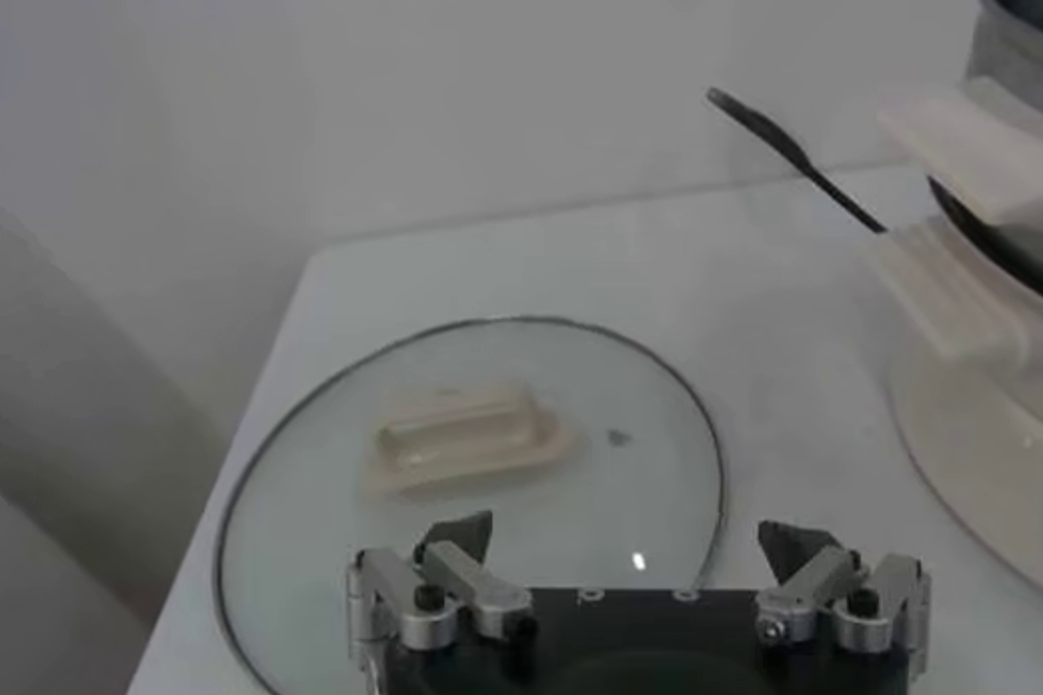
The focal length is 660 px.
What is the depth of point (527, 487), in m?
0.360
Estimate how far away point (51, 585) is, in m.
0.578
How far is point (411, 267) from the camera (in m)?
0.539
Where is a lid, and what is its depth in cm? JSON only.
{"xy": [609, 513], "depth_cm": 34.4}
